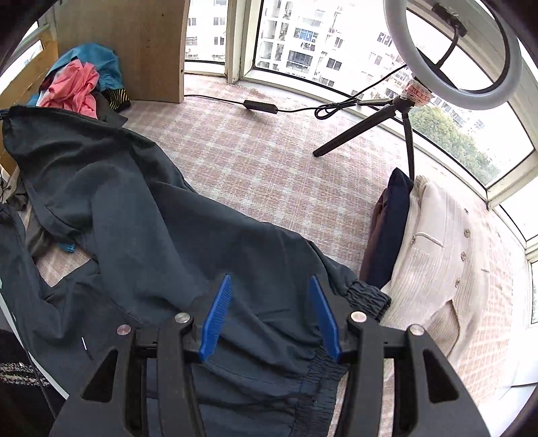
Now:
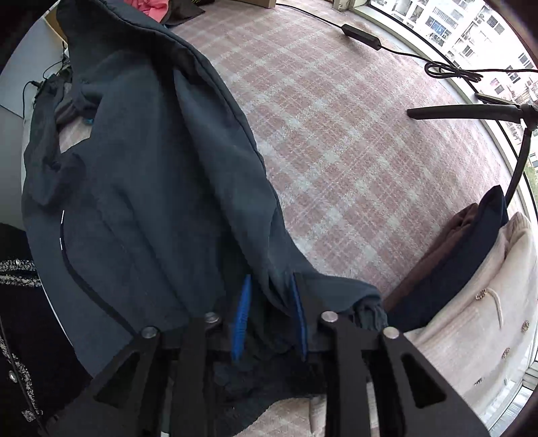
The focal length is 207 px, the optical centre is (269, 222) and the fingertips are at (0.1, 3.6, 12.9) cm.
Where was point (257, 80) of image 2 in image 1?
[205, 178]
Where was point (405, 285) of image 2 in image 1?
[365, 263]
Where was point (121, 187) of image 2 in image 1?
[148, 295]
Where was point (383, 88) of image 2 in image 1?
[291, 144]
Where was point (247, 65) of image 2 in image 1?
[191, 167]
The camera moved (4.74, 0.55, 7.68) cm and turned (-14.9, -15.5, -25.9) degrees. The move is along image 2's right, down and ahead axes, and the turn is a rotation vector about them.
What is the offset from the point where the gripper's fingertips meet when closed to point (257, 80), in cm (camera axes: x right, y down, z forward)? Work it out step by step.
Match in image 1: (205, 178)
Lens distortion: large, but it mostly cancels out here
Without the rotation = (205, 178) rotated by (14.9, 15.5, 25.9) degrees = (298, 108)
Shift in x = 298 - 257 = 41 px
Pixels from centre = 298 - 269 = 29 px
Depth = (focal length · move right - pixels from centre · move ahead) / shift = (207 · 4.74 - 29 · 7.68) / 41 = (981.18 - 222.72) / 41 = 758.46 / 41 = 18.5 cm
Right of the camera ≈ -1.3 cm
Down from the camera ≈ -15.4 cm
Offset = (right, down, depth) - fingertips = (-1.3, -15.4, 18.5) - (0.1, 3.6, 12.9) = (-1.4, -19.0, 5.6) cm
Between the fingers? no
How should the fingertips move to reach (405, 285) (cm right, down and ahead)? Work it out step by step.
Match in image 1: (365, 263)
Lens distortion: large, but it mostly cancels out here
Without the rotation = (365, 263) rotated by (14.9, 15.5, 25.9) degrees = (415, 268)
Shift in y = 268 - 285 = -17 px
Pixels from centre = 268 - 222 = 46 px
Depth = (focal length · move down - pixels from centre · move ahead) / shift = (207 · 0.55 - 46 · 7.68) / (-17) = (113.85 - 353.28) / (-17) = -239.43 / (-17) = 14.1 cm
Right of the camera ≈ 11.4 cm
Down from the camera ≈ 5.2 cm
Offset = (right, down, depth) - fingertips = (11.4, 5.2, 14.1) - (0.1, 3.6, 12.9) = (11.3, 1.6, 1.2) cm
Between the fingers? no
